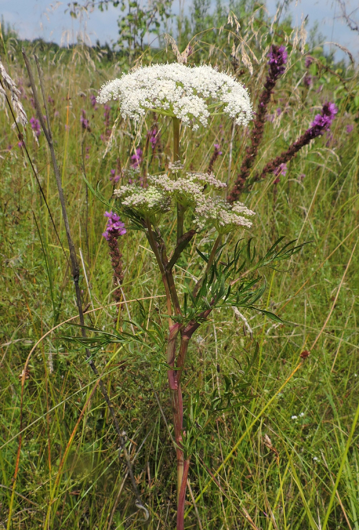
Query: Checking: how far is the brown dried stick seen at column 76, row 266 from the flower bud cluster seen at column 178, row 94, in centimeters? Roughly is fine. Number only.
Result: 14
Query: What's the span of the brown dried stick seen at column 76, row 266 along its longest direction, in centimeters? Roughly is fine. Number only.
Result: 36
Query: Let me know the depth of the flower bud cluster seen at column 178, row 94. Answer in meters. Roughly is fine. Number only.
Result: 0.32
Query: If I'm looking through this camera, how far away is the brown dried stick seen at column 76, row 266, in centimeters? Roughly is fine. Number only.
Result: 37
